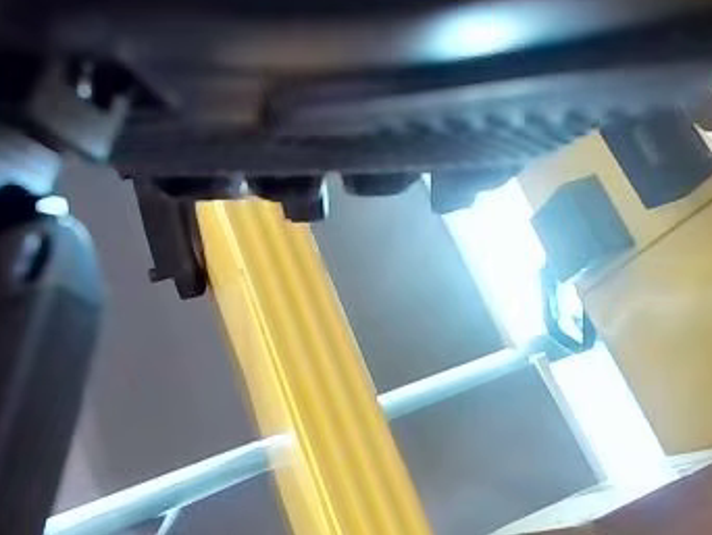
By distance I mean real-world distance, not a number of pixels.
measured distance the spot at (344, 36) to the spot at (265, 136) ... 2.5 cm
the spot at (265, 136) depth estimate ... 7.3 cm
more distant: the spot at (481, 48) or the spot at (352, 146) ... The spot at (352, 146)
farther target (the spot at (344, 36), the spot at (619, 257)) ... The spot at (619, 257)
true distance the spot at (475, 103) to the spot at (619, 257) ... 79.8 cm
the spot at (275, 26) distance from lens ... 4.9 cm
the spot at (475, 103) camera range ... 6.2 cm
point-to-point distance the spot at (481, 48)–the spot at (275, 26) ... 1.7 cm
